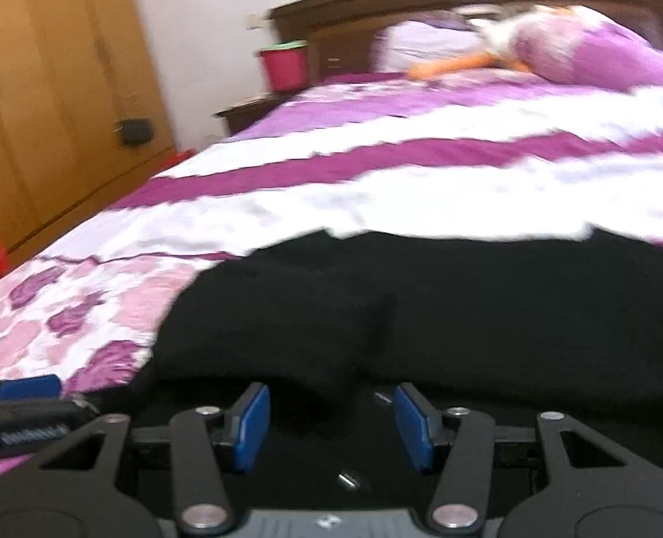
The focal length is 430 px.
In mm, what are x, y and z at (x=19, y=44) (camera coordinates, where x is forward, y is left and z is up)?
(1510, 1580, 1175)

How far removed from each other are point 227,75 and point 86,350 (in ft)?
7.92

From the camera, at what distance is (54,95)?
178.0 cm

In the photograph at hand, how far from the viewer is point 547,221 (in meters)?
0.37

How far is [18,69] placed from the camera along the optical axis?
154.1 centimetres

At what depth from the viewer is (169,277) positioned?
0.46m

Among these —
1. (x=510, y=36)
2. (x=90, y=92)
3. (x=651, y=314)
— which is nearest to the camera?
(x=651, y=314)

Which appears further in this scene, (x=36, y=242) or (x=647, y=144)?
(x=36, y=242)

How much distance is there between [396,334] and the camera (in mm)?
286

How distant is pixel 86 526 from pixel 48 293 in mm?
614

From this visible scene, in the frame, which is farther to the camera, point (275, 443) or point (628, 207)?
point (628, 207)

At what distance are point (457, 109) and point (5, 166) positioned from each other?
6.453 ft

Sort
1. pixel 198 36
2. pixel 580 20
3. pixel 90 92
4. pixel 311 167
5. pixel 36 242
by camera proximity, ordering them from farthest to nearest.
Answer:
pixel 198 36, pixel 90 92, pixel 36 242, pixel 580 20, pixel 311 167

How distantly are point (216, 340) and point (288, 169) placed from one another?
518 mm

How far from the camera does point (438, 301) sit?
0.31 metres

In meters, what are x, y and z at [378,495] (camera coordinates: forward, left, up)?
(0.188, -0.023, -0.110)

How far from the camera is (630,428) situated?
0.17 metres

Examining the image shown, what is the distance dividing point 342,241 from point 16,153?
2.04 meters

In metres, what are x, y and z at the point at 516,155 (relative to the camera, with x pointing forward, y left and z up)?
(0.538, -0.255, 0.160)

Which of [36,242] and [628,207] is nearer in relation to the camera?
[628,207]

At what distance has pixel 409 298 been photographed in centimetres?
31.8

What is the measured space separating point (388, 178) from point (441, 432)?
471 millimetres

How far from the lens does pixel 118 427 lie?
7.9cm
